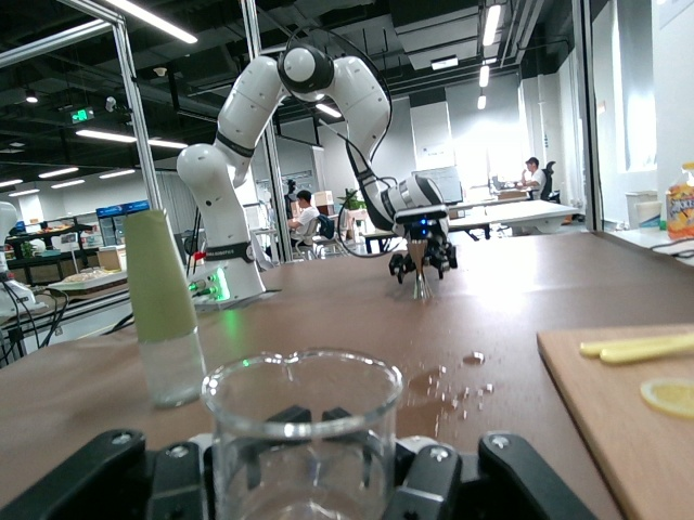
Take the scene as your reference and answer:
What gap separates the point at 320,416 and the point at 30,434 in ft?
1.708

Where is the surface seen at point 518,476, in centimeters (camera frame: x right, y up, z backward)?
(4.1, -5.2, -10.2)

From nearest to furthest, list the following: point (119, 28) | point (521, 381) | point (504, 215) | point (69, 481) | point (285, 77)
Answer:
point (69, 481), point (521, 381), point (285, 77), point (119, 28), point (504, 215)

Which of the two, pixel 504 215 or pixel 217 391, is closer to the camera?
pixel 217 391

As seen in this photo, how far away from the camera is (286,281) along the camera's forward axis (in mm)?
1296

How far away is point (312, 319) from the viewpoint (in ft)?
2.667

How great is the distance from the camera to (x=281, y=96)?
101.5 cm

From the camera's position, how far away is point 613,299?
2.197ft

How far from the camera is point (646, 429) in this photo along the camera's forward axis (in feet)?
0.999

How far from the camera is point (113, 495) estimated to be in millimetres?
103

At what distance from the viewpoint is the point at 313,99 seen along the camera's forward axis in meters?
0.987

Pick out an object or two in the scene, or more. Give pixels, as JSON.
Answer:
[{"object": "beaker", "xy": [295, 434]}]

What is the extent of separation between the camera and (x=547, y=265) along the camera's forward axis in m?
0.988

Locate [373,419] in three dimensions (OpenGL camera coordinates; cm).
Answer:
(0.6, -4.1, -10.7)

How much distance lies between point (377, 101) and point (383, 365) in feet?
3.029

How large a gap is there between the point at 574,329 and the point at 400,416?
0.874ft

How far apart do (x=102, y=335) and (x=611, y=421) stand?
0.947m

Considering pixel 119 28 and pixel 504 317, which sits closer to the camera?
pixel 504 317
